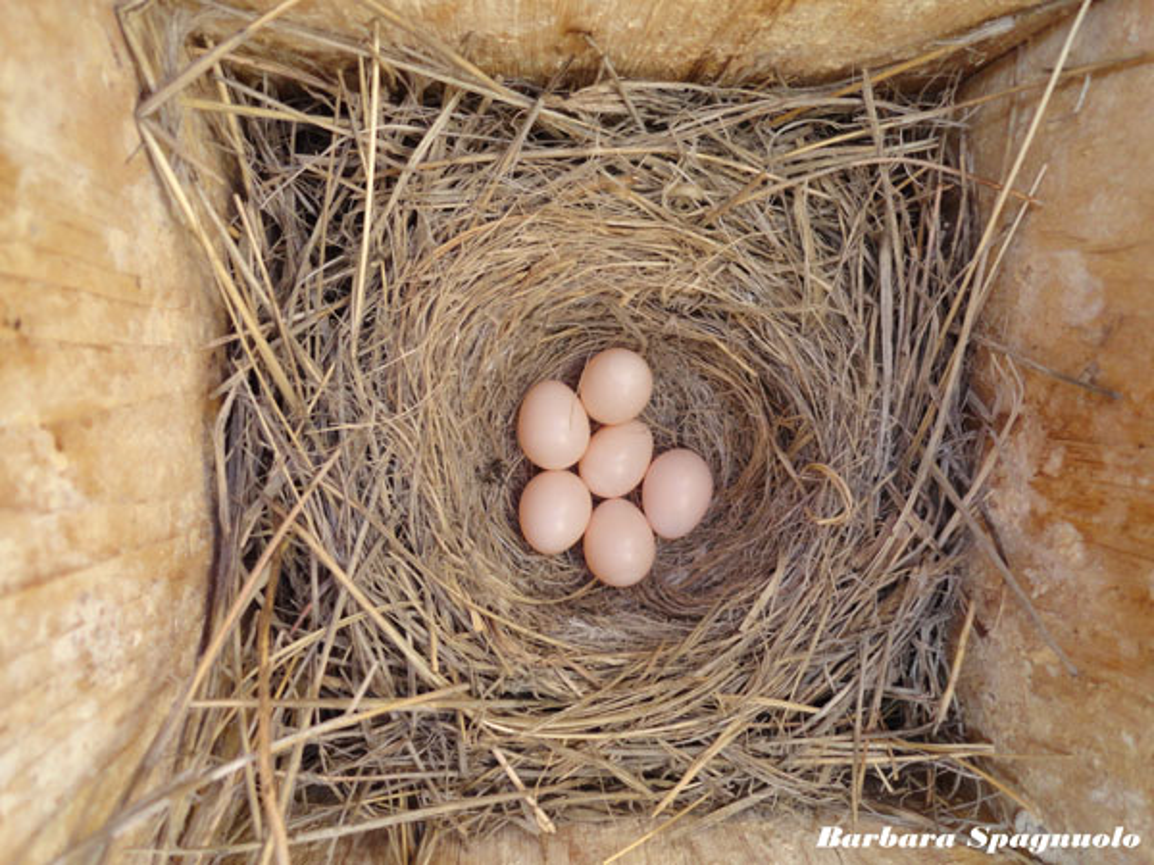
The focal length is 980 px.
### For my lab report, what is the width of the pink egg at (676, 493)?
1.5 centimetres.

### The clutch of eggs: how wide?
(A) 6.9 centimetres
(B) 4.8 centimetres
(B)

### What is the distance between the camera and the pink egg at (676, 493)?
(A) 58.1 centimetres
(B) 21.6 centimetres
(C) 35.4 centimetres
(B)

